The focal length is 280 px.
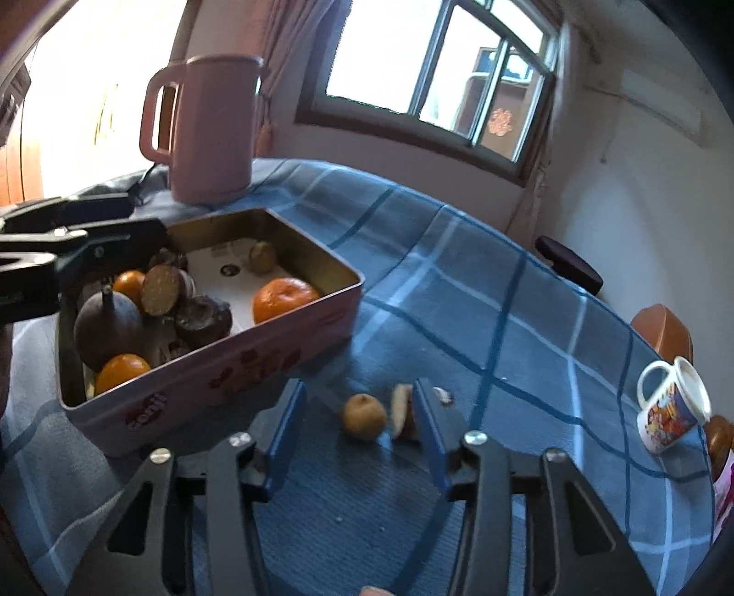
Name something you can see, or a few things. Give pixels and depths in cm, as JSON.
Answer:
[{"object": "tablecloth", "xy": [504, 329], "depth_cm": 26.5}, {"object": "tin", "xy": [220, 380], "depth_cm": 13.0}]

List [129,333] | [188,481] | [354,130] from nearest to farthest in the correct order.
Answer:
[188,481] → [129,333] → [354,130]

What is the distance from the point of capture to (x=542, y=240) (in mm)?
1626

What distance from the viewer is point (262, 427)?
0.08 m

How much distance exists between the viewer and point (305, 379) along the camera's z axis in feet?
0.56

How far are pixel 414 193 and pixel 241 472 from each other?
39.1 cm

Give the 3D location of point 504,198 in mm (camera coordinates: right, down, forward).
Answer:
(1133, -895, 1830)

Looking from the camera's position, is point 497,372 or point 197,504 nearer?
point 197,504

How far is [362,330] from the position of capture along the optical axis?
215 mm

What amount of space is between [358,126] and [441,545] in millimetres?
1341

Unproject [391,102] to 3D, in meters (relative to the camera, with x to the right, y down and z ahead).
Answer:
(0.164, -1.064, 1.109)

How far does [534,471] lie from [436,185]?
1678 millimetres

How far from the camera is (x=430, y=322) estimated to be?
24.2 cm

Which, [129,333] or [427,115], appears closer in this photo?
[129,333]

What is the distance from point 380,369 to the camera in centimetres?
19.0

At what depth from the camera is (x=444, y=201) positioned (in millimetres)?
1583

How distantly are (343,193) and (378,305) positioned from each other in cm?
21.2

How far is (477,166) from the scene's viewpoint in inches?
59.17
